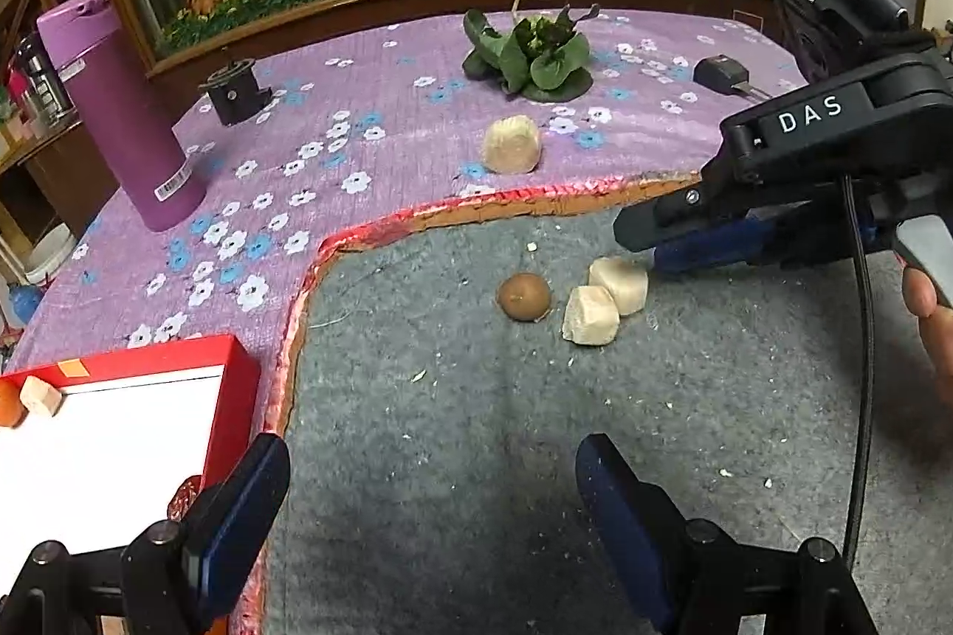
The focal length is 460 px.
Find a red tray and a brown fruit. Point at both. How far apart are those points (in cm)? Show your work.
Red tray: at (232, 364), depth ≈ 19.1 cm
Brown fruit: at (523, 298), depth ≈ 19.4 cm
Difference across the image ≈ 13.3 cm
Depth difference = 19.4 - 19.1 = 0.3 cm
Total distance = √(difference across the image² + depth difference²) = √(13.3² + 0.3²) = 13.3 cm
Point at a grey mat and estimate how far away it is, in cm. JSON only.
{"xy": [438, 379], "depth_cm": 19.2}
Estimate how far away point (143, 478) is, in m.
0.180
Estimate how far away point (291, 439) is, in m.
0.183
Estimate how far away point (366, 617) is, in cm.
13.2
